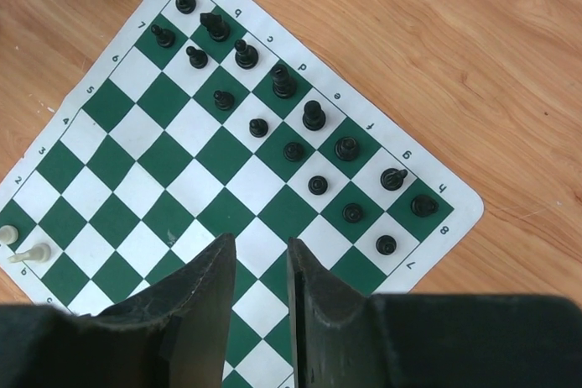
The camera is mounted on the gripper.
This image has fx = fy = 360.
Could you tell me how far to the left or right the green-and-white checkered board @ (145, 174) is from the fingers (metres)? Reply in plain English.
Taken left-right from the claw, the green-and-white checkered board @ (145, 174) is located 0.108 metres to the left.

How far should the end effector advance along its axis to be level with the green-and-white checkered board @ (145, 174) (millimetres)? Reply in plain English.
Along the gripper's pointing direction, the green-and-white checkered board @ (145, 174) lies ahead of the fingertips by 139 millimetres.

